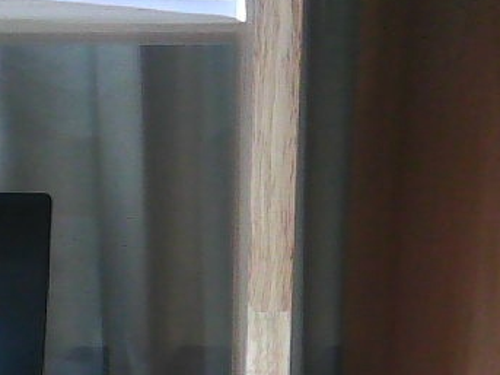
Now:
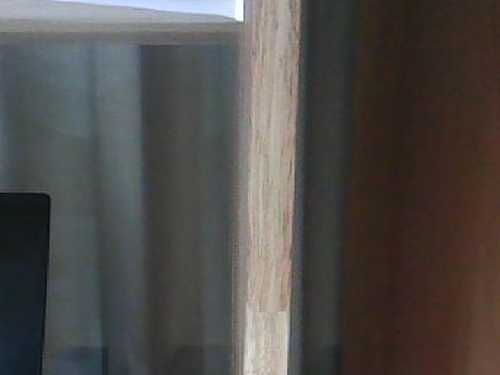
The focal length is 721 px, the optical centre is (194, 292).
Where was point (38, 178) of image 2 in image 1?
[39, 178]
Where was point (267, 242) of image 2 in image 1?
[269, 242]
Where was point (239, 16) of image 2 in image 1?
[241, 17]
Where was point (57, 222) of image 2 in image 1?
[58, 222]
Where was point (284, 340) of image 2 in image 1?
[286, 340]
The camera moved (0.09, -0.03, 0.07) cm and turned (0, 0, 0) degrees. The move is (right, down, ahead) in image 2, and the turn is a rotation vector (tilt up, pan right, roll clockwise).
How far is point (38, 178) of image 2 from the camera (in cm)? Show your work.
Match in image 1: (39, 178)
Lens distortion: small
Corrected for the turn = (39, 178) rotated by (0, 0, 0) degrees = (39, 178)
Parallax in x = 39 - 38 = 1 px, too small to triangulate
Depth ≈ 66.8 cm
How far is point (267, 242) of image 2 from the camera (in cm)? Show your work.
Match in image 1: (269, 242)
Lens distortion: small
Corrected for the turn = (269, 242) rotated by (0, 0, 0) degrees = (269, 242)
Parallax in x = 269 - 267 = 2 px, too small to triangulate
Depth ≈ 28.4 cm
